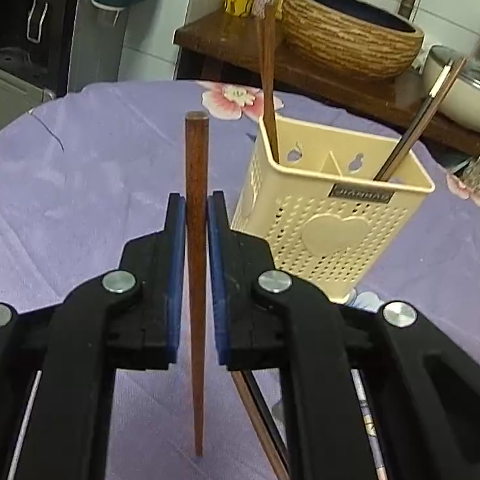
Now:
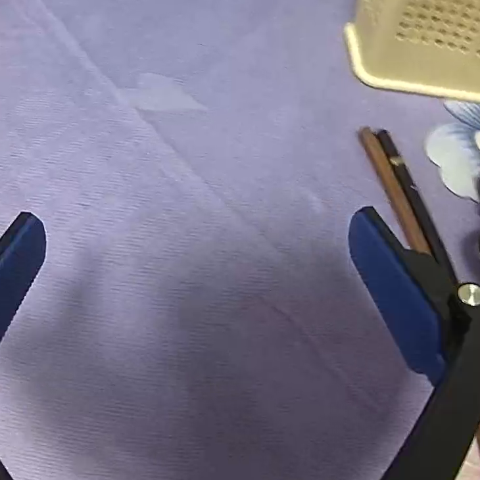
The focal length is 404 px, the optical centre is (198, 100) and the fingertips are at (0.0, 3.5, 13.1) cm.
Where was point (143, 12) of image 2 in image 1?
[73, 231]
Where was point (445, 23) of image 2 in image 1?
[282, 263]
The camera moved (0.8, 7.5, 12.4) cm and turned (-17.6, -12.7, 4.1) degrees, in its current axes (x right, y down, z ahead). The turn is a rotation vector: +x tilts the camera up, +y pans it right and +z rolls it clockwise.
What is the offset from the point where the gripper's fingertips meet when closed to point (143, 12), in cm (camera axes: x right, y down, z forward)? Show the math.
Same point in image 1: (73, 231)
Lens distortion: too large to triangulate
Depth by eye: about 27.4 cm
Right of the camera = (x - centre x) * depth / focal length = (143 - 198) * 27.4 / 404 = -3.7 cm
Down from the camera = (y - centre y) * depth / focal length = (12 - 100) * 27.4 / 404 = -6.0 cm
Offset = (right, down, depth) - fingertips = (-3.7, -6.0, 27.4) - (0.0, 3.5, 13.1) = (-3.7, -9.5, 14.3) cm
Between the fingers? no
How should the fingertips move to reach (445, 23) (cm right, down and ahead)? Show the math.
Same point in image 1: (282, 263)
Lens distortion: too large to triangulate
Depth by eye: about 19.4 cm
Right of the camera: about 14.0 cm
Down from the camera: about -4.4 cm
Offset = (right, down, depth) - fingertips = (14.0, -4.4, 19.4) - (0.0, 3.5, 13.1) = (14.0, -7.9, 6.3) cm
Between the fingers? no
